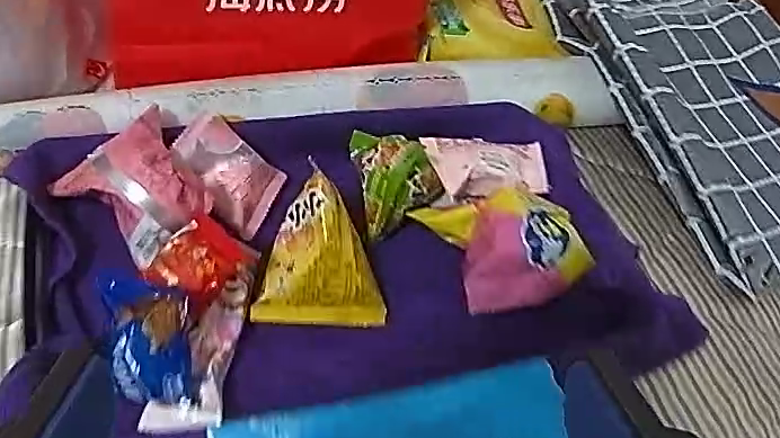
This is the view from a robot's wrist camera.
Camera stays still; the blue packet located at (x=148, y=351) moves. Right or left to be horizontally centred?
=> right
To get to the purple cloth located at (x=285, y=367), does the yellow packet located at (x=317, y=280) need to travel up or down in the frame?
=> down
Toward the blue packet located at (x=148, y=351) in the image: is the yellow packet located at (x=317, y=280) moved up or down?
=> down
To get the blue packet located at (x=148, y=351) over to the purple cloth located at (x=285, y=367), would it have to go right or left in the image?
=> right
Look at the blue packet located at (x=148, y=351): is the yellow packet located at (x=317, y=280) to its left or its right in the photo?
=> right
